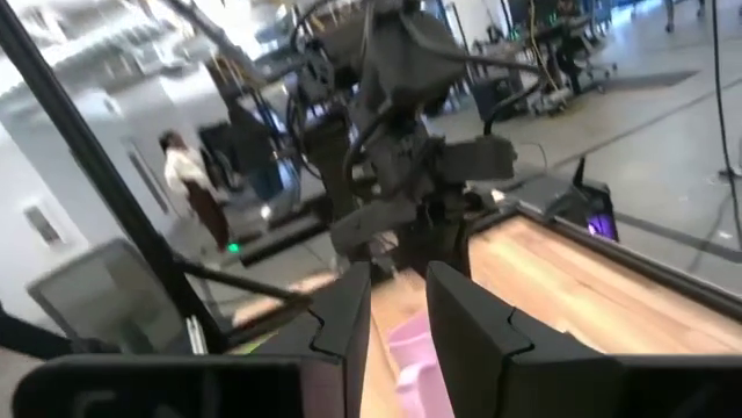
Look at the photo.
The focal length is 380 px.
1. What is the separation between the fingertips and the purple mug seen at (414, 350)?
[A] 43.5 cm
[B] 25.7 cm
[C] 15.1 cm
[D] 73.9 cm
C
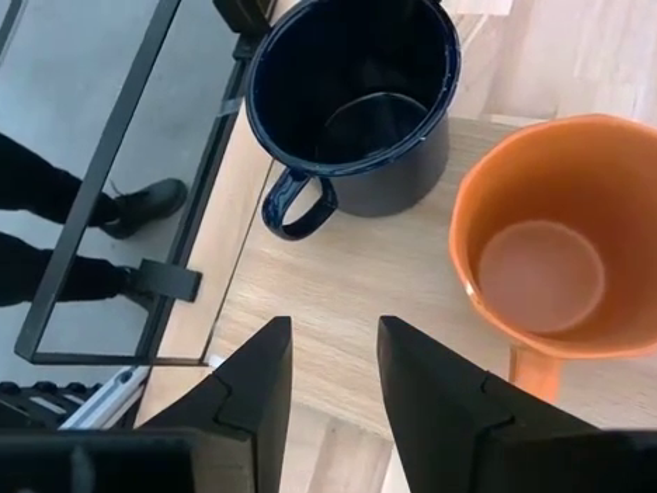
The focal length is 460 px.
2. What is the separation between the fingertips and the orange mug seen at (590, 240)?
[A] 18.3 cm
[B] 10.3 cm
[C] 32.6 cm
A
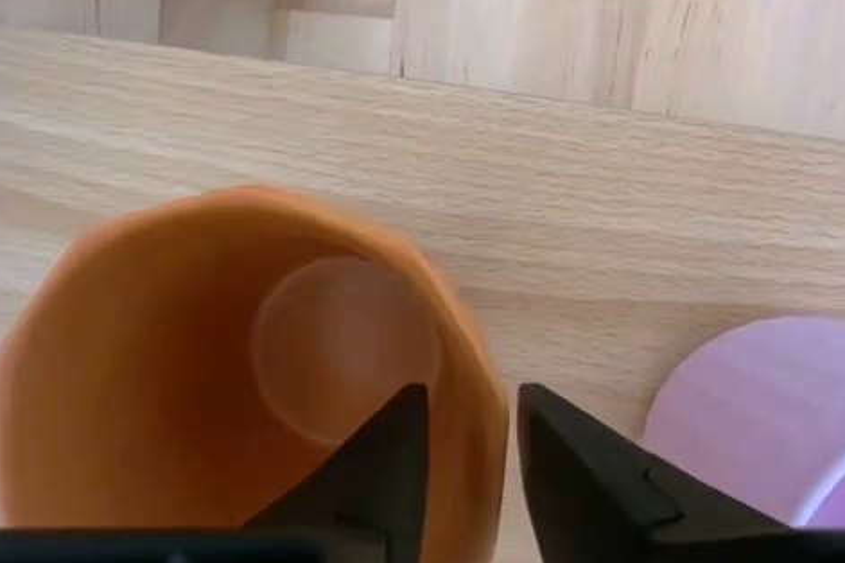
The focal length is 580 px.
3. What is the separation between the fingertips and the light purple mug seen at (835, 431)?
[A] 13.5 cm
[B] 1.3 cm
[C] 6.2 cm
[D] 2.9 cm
C
